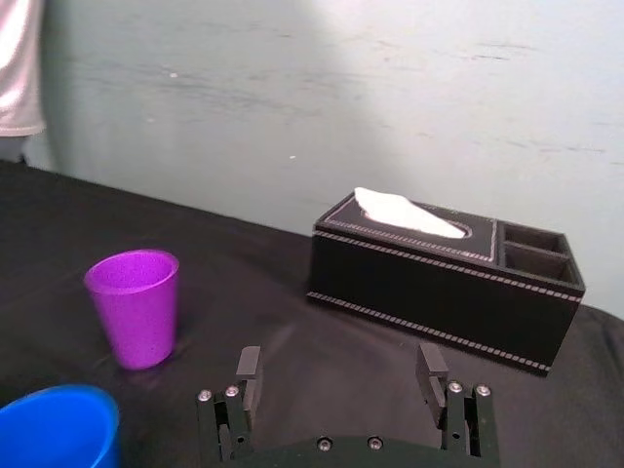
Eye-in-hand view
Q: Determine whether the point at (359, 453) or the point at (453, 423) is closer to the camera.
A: point at (359, 453)
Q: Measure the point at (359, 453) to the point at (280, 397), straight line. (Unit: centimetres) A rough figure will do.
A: 20
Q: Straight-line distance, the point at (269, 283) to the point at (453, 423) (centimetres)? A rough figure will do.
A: 32
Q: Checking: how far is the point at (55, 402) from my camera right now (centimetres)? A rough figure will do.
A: 19
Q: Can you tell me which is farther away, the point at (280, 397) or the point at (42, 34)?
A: point at (42, 34)
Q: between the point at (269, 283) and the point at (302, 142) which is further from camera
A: point at (302, 142)
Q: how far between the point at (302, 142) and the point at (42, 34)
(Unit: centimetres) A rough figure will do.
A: 79
